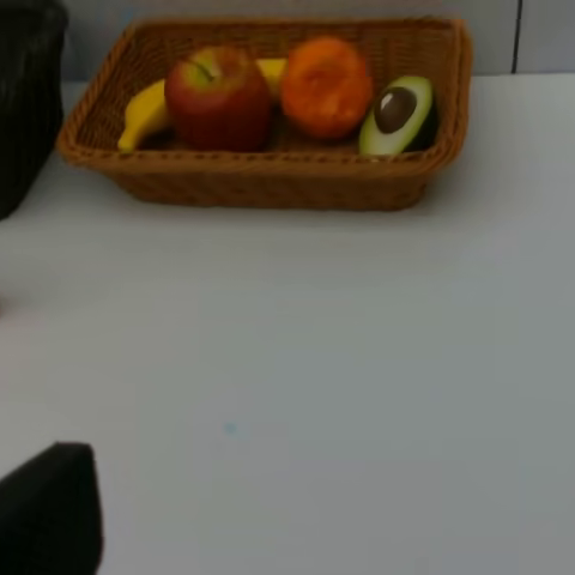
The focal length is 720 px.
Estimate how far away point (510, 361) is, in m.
0.455
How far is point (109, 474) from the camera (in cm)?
42.4
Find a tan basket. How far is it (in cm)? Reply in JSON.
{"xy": [268, 180], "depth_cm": 51.5}
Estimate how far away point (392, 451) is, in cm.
42.0
